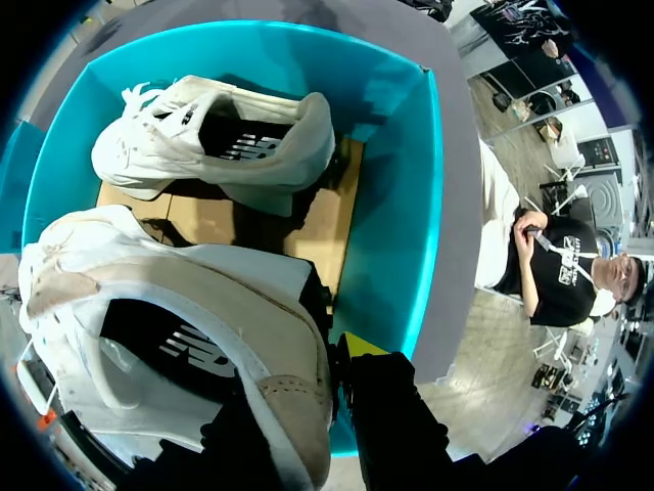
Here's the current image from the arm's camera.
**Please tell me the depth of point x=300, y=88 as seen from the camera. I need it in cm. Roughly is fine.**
Maybe 16 centimetres.

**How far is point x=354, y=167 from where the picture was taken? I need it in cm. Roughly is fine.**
Close to 24 centimetres.

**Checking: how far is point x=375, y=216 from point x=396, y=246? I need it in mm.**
~50 millimetres

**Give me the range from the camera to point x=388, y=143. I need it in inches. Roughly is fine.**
Estimated at 7 inches.

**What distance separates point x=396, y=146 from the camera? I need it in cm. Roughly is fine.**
16 centimetres, roughly.

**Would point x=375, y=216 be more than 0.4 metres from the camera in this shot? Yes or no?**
no

